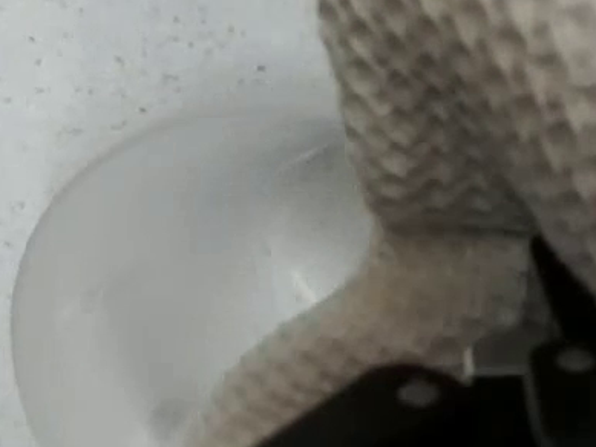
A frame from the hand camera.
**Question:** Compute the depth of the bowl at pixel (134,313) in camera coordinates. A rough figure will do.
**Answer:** Around 422 millimeters.

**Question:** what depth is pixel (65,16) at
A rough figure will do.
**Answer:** The camera is 400 millimeters from pixel (65,16).

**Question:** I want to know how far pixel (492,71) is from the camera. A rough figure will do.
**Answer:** 132 millimeters, roughly.

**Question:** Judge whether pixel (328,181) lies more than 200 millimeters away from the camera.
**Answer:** yes

